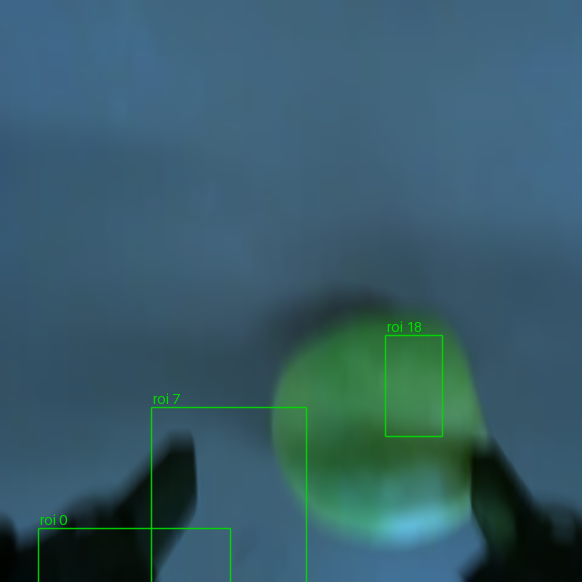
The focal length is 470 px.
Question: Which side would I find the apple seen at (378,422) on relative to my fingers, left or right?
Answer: Right, no doubt.

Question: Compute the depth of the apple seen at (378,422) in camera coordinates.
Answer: Maybe 14 centimetres.

